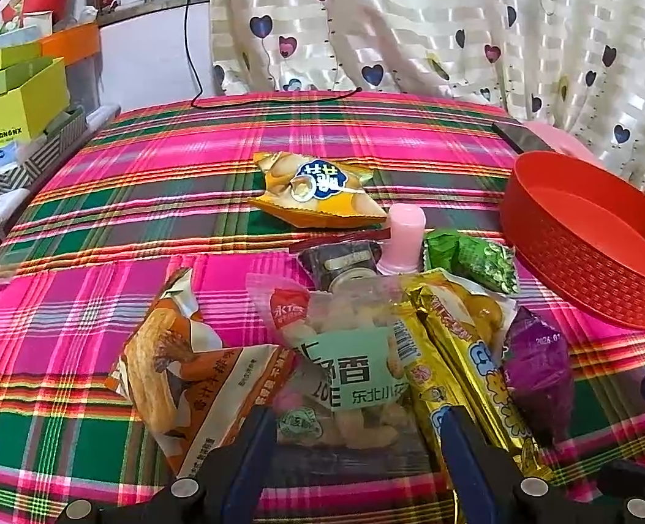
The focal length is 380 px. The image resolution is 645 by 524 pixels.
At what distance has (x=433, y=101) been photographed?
2.131 ft

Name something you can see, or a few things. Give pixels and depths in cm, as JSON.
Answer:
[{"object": "orange pillow bag", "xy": [318, 190], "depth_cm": 27.4}, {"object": "orange-and-white packet", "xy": [187, 372], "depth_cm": 13.7}, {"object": "peanut bag", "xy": [351, 372], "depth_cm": 14.7}]

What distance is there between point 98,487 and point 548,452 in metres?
0.24

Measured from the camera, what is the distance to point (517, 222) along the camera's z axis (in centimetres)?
28.0

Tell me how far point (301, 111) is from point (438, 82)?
31.8 centimetres

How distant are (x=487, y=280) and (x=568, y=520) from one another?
185mm

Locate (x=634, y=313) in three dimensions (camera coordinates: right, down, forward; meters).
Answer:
(0.237, 0.030, 0.213)

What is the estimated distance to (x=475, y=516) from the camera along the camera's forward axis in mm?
69

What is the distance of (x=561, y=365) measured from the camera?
0.15 meters

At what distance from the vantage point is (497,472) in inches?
2.86

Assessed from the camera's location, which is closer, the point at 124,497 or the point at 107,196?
the point at 124,497

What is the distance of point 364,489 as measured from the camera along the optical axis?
151 millimetres

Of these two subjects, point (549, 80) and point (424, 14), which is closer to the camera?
point (424, 14)

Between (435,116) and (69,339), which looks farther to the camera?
(435,116)

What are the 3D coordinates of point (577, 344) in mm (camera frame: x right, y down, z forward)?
(178, 53, 216)

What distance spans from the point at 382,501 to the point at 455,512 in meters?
0.04

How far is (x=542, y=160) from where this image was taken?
350 mm

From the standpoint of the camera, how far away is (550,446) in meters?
0.16
